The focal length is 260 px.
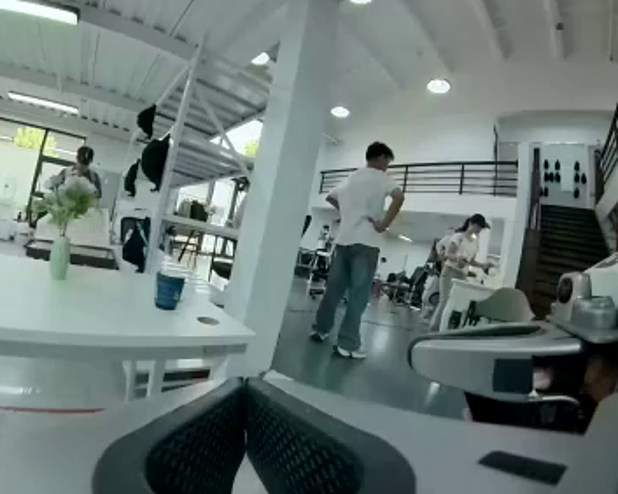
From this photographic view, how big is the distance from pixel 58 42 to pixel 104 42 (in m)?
0.718

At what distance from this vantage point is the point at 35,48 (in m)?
1.874

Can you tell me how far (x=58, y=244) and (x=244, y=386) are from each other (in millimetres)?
804

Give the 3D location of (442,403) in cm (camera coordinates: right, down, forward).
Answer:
(95.0, 103.9, 164.4)

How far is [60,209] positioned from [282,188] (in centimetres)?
99.1

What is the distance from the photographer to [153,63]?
2.728 metres

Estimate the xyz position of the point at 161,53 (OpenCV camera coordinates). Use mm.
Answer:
(-1457, -2134, 2194)

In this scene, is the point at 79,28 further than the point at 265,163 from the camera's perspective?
Yes

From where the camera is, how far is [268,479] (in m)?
0.086

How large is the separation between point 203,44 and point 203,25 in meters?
1.564

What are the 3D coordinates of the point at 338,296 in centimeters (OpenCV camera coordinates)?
(26.6, 43.3, 234.0)

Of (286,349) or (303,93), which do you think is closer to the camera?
(303,93)

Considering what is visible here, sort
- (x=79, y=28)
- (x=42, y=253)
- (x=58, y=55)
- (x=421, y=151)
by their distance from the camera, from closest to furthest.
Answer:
(x=42, y=253)
(x=79, y=28)
(x=58, y=55)
(x=421, y=151)

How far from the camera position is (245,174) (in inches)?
57.59

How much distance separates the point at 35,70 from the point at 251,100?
4.279m

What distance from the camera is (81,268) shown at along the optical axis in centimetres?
73.1

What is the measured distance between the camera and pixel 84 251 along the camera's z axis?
156.3 centimetres

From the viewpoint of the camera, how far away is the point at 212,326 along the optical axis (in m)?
0.611

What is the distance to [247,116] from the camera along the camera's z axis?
6.194ft

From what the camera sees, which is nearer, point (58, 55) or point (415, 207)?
point (58, 55)

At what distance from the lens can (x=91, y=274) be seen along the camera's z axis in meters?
0.713

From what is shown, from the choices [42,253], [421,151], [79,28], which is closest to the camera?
[42,253]

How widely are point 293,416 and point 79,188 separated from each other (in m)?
0.830
